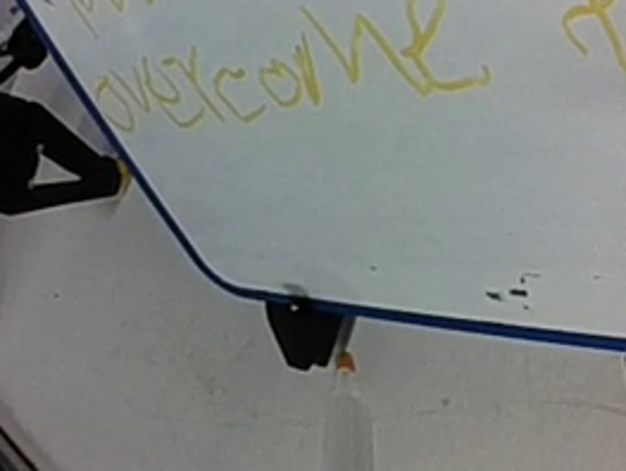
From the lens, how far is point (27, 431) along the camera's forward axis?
1.700 ft

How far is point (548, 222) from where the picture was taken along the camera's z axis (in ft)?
0.723

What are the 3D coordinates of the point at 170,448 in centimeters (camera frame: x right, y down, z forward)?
(-7.3, 10.9, 40.7)

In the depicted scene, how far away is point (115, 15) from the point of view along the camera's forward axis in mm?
272

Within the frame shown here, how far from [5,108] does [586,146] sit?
1.141 ft

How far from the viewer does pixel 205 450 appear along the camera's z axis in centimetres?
38.7

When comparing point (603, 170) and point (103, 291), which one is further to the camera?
point (103, 291)

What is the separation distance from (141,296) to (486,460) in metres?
0.250

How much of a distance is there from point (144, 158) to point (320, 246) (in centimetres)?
8.7

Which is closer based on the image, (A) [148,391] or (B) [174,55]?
(B) [174,55]

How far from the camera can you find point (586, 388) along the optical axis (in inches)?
10.42

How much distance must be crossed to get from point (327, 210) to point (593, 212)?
102 mm

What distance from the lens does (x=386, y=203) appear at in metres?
0.258

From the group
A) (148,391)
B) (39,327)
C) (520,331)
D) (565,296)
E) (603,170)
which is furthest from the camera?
(39,327)

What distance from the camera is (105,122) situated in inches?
13.12

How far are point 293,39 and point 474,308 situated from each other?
10.9 cm

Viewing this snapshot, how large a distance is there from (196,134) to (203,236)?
0.068m

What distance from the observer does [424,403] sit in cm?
31.0

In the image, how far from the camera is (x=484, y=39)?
0.619 feet

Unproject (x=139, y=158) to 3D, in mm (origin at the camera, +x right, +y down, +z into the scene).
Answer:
(-72, -32, 335)

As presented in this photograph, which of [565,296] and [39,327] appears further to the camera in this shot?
[39,327]

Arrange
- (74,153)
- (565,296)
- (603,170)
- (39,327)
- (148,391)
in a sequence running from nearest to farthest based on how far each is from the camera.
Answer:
1. (603,170)
2. (565,296)
3. (148,391)
4. (74,153)
5. (39,327)

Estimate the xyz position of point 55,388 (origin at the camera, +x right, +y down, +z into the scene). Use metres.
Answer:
(-0.166, 0.099, 0.506)
